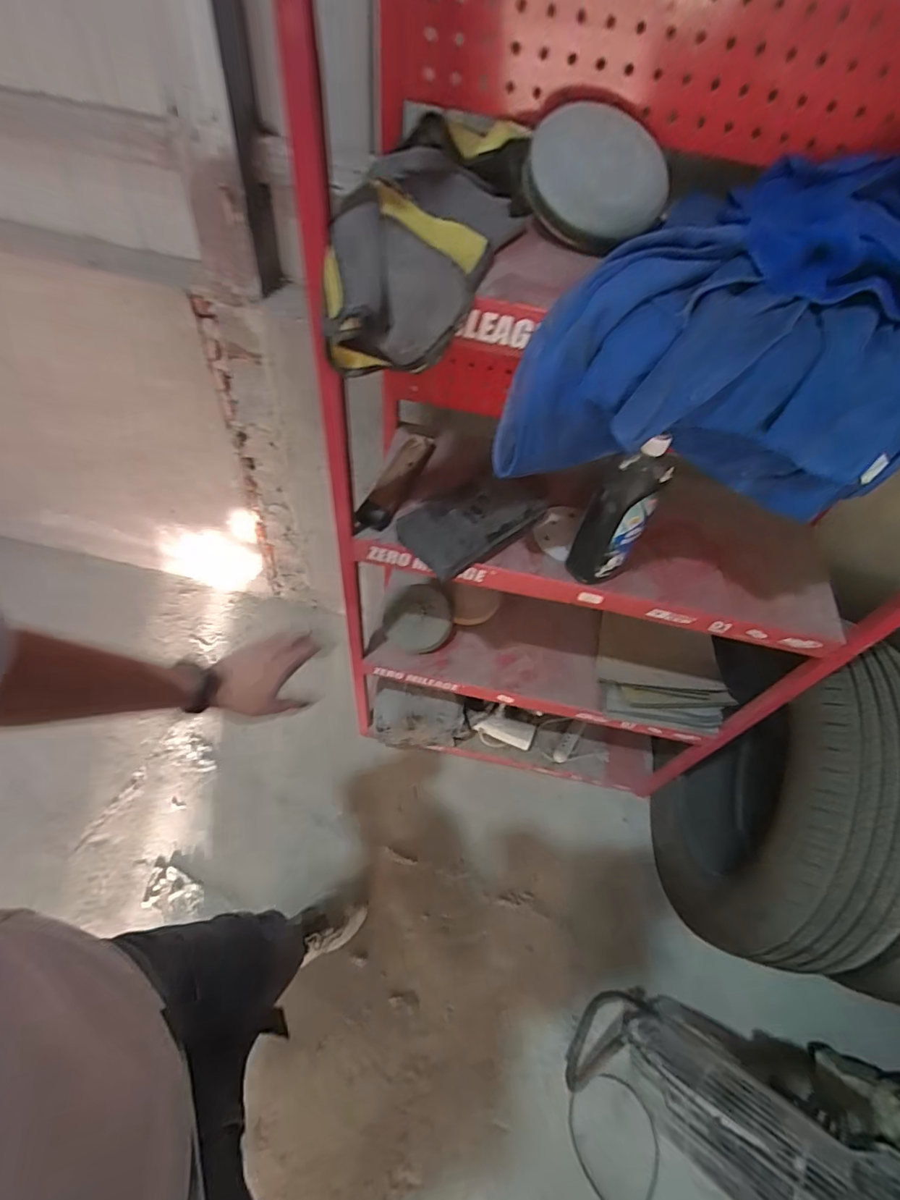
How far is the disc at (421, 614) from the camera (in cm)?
109.1
